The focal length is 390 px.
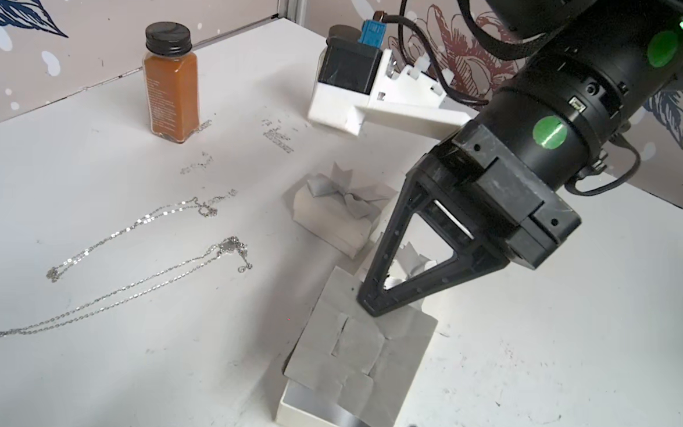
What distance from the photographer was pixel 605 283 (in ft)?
1.39

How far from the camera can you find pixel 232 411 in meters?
0.25

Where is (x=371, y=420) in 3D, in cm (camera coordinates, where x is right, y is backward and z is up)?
(1.5, -21.7, -10.7)

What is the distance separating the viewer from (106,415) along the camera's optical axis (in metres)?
0.23

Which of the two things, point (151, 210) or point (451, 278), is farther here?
point (151, 210)

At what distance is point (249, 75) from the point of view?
552mm

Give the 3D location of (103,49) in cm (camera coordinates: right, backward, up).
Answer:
(-31.4, -48.5, 20.1)

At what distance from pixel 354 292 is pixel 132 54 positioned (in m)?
0.49

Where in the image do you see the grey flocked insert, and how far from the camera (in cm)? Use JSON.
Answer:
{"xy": [360, 364], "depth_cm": 22.4}

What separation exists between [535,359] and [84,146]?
1.523 ft

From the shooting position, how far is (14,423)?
211mm

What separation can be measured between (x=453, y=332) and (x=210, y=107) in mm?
366

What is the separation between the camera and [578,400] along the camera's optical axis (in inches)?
12.73

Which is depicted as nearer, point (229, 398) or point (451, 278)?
point (451, 278)

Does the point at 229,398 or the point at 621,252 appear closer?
the point at 229,398

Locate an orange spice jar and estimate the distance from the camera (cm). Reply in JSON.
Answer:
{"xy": [171, 82], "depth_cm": 37.2}

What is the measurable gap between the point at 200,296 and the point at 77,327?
8.9cm

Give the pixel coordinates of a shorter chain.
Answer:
[130, 230]

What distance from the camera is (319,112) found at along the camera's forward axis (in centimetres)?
22.1

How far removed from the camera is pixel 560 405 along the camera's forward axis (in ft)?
1.04
